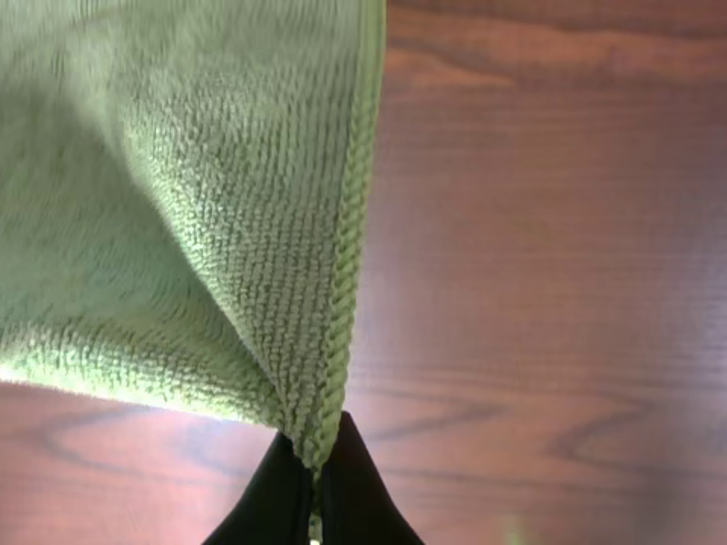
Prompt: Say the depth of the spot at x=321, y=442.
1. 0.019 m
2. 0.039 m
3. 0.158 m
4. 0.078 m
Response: 4. 0.078 m

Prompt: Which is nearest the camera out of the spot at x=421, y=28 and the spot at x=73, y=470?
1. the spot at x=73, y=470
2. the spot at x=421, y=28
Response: 2. the spot at x=421, y=28

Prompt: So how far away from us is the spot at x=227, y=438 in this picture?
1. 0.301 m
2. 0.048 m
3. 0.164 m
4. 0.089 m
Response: 1. 0.301 m

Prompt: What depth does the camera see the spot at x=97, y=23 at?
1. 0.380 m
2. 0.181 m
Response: 2. 0.181 m

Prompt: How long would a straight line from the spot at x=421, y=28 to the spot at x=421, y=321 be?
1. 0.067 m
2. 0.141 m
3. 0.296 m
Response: 2. 0.141 m

